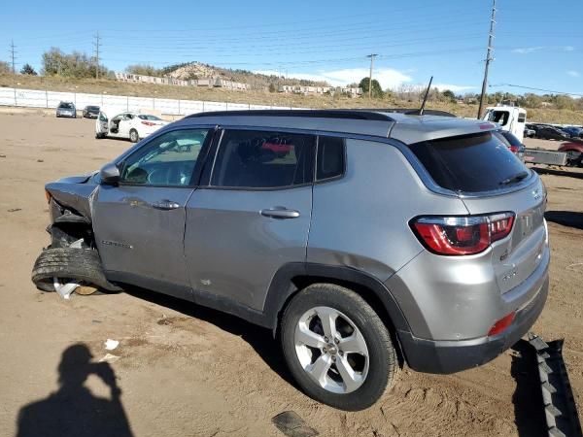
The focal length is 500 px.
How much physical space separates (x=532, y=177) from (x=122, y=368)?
321cm

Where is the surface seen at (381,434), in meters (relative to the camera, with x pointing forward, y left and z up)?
(2.95, -0.53, -1.26)

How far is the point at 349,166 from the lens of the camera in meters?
3.03

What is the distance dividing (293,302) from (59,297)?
110 inches

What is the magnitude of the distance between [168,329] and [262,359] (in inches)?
37.6

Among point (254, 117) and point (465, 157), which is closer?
point (465, 157)

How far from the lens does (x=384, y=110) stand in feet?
12.0

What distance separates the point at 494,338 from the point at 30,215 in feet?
24.9

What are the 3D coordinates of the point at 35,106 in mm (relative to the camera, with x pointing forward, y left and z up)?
(55875, 28362, 12436)

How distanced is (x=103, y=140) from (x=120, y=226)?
22100 millimetres

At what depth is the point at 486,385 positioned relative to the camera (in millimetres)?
3464

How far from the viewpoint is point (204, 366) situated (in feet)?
12.1

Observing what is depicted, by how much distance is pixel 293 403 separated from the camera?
3262 mm

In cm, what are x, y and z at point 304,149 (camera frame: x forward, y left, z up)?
(325, -8, 45)

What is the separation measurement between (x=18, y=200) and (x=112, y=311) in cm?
579

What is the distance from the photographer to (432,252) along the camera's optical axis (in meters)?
2.66

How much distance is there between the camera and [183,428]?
2.99 m

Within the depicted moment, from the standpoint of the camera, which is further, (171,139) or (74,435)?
(171,139)

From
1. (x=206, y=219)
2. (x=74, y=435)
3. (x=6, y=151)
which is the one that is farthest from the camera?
(x=6, y=151)

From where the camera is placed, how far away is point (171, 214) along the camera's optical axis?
12.4 feet

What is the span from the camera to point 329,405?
126 inches

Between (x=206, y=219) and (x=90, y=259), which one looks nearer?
(x=206, y=219)

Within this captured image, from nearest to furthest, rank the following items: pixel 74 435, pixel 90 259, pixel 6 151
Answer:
pixel 74 435
pixel 90 259
pixel 6 151
